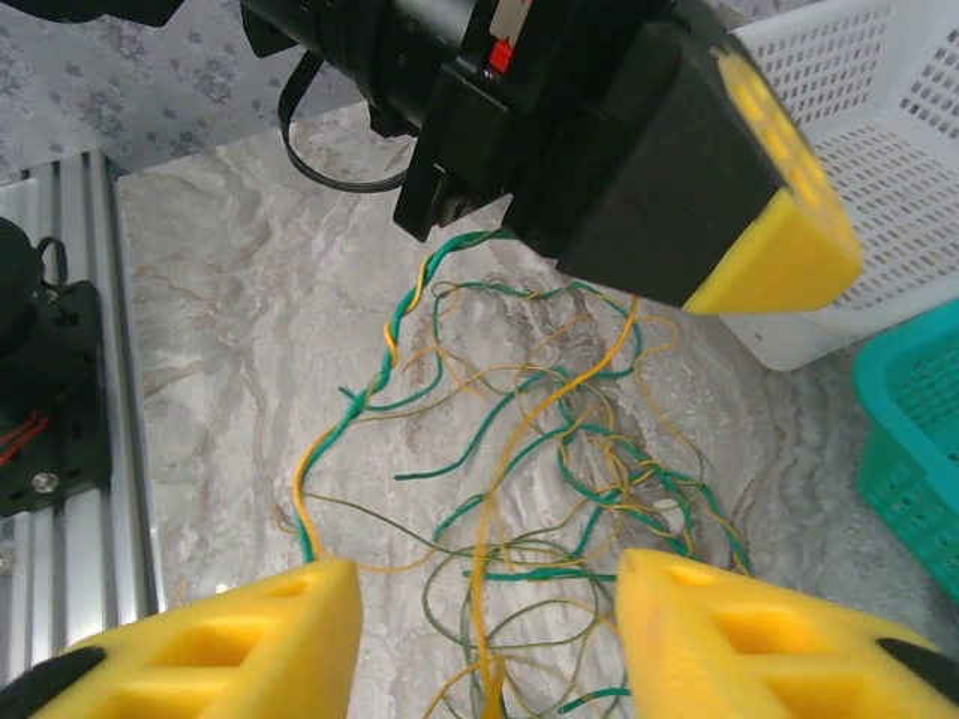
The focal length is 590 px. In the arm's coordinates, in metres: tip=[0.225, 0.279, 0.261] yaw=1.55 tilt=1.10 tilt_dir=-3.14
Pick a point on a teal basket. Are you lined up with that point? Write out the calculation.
Teal basket: pixel (907, 370)
Spot straight below the gripper: below the image
Gap right in the image ≈ 0.203 m
Gap up in the image ≈ 0.139 m
Image right, in the arm's axes = (cos(yaw), sin(yaw)) = (cos(1.55), sin(1.55)) = (0.021, 1.000)
Image up, in the arm's axes = (-sin(yaw), cos(yaw)) = (-1.000, 0.021)
Move = gap right × image right + gap up × image up = 0.203 × (0.021, 1.000) + 0.139 × (-1.000, 0.021) = (-0.135, 0.206) m
New position = tip + move = (0.225, 0.279) + (-0.135, 0.206) = (0.090, 0.485) m
Distance to move = √((-0.135)² + 0.206²) = 0.246 m
Lined up (within 0.02 m)? 0.246 ≥ 0.02, so no
